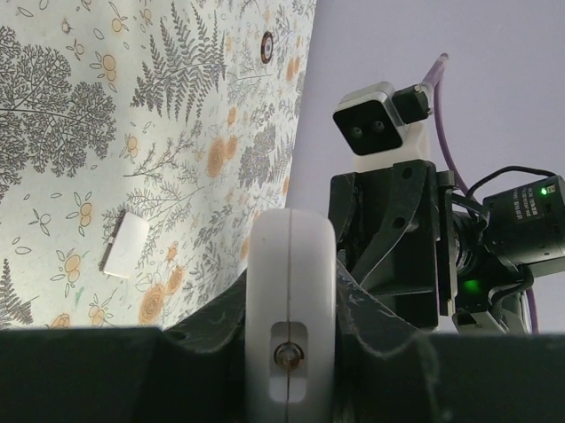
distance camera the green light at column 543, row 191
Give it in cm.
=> 25.2
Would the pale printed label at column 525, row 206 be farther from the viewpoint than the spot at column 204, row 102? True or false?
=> false
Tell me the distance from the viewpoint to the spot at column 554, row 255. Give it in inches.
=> 10.1
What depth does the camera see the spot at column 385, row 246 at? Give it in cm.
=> 20.6
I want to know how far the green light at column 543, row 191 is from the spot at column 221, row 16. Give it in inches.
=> 12.6
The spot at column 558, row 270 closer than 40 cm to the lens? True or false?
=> true
